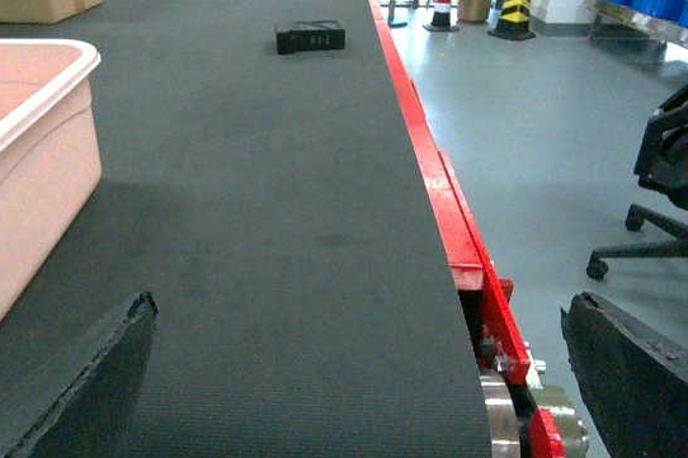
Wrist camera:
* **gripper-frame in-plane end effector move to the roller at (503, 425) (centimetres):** 11.7 right, 23.3 down
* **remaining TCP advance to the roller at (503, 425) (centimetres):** 13.7
